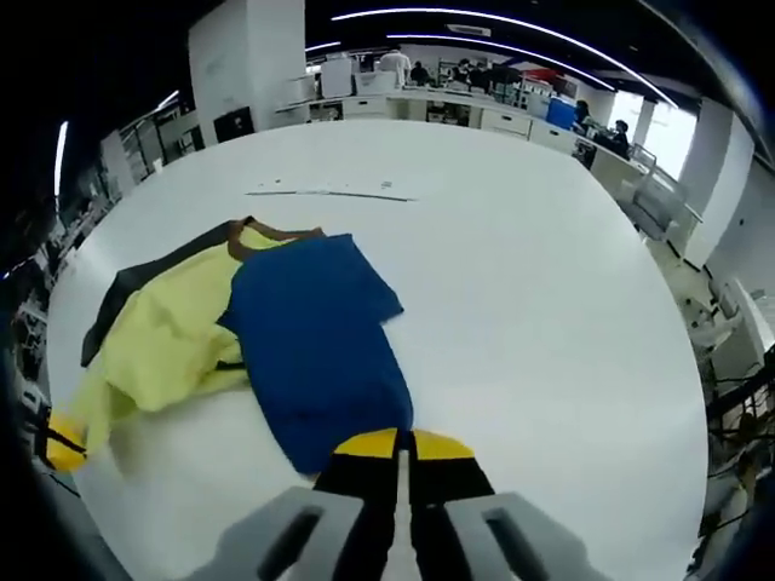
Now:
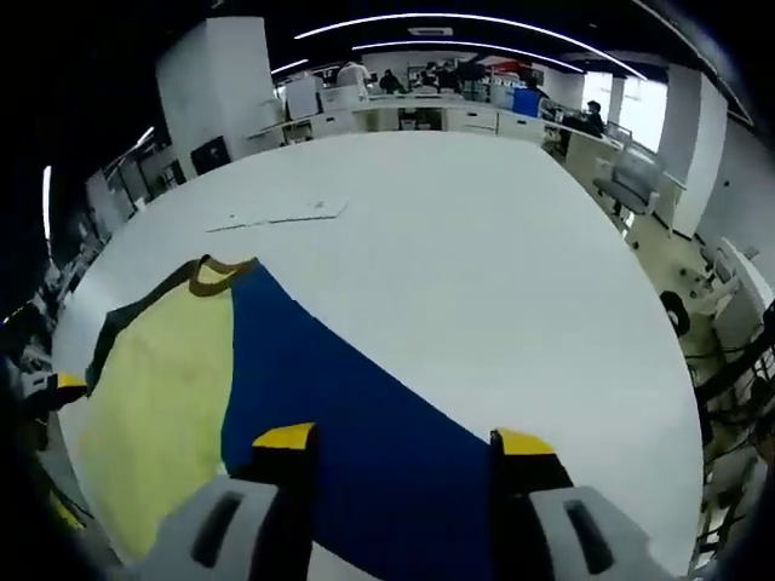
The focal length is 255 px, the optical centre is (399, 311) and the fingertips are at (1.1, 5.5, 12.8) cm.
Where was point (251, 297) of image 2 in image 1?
[308, 266]
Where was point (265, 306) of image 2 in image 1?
[323, 278]
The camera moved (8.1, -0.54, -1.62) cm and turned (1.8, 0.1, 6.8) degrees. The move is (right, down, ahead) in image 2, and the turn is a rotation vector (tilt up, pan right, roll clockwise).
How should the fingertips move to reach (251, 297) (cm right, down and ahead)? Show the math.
Same point in image 1: (308, 266)
Lens distortion: too large to triangulate
Depth ≈ 23.4 cm
Right of the camera ≈ -15.5 cm
Down from the camera ≈ -1.5 cm
Offset = (right, down, depth) - fingertips = (-15.5, -1.5, 23.4) - (1.1, 5.5, 12.8) = (-16.6, -7.0, 10.6) cm
Between the fingers? no
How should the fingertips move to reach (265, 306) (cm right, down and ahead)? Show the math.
Same point in image 1: (323, 278)
Lens distortion: too large to triangulate
Depth ≈ 22.3 cm
Right of the camera ≈ -13.0 cm
Down from the camera ≈ -0.4 cm
Offset = (right, down, depth) - fingertips = (-13.0, -0.4, 22.3) - (1.1, 5.5, 12.8) = (-14.1, -5.9, 9.5) cm
Between the fingers? no
